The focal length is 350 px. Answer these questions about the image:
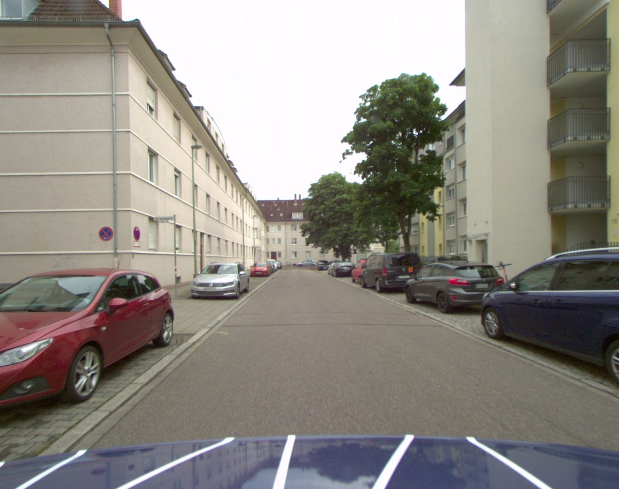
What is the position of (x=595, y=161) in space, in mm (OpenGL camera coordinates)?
(13285, 3845, -17245)

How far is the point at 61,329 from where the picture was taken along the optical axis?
3.64 metres

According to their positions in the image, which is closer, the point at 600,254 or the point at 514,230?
the point at 514,230

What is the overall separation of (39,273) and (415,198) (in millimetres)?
24643

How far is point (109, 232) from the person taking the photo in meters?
12.9

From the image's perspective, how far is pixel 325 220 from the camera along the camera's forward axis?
6366 cm

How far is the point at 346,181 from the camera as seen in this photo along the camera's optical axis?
6219 cm

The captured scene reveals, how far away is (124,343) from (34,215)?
11749 millimetres

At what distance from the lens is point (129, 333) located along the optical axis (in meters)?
4.62

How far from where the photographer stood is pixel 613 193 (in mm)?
14794

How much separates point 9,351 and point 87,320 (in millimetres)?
872

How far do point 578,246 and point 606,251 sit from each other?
3213mm

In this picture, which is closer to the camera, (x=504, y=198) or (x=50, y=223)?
(x=50, y=223)

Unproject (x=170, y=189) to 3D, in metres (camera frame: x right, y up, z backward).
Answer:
(-7.09, 2.74, -17.38)

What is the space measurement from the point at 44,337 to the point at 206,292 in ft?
31.1

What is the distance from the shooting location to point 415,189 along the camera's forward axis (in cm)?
2870

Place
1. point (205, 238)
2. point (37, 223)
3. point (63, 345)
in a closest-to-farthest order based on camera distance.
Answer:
1. point (63, 345)
2. point (37, 223)
3. point (205, 238)

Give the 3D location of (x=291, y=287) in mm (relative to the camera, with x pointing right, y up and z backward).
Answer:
(-1102, -2511, -19867)

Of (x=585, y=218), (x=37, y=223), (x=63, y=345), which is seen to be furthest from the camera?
(x=585, y=218)

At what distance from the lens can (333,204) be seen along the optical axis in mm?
59945

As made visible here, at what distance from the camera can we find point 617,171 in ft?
48.0

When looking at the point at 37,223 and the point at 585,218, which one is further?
the point at 585,218

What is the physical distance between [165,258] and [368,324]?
1146cm
